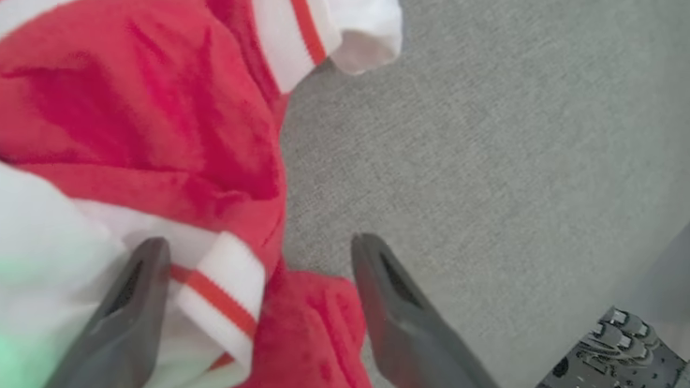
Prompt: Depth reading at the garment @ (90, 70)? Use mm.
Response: approximately 93 mm

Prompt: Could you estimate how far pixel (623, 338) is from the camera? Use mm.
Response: approximately 568 mm

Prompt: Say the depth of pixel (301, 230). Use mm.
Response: approximately 158 mm

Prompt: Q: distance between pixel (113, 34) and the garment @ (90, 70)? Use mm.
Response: approximately 10 mm

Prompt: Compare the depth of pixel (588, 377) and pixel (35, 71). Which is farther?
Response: pixel (588, 377)

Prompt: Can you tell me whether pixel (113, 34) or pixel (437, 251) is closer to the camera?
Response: pixel (113, 34)

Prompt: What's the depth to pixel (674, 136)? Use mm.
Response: approximately 272 mm

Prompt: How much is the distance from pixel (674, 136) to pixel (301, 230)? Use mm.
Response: approximately 227 mm

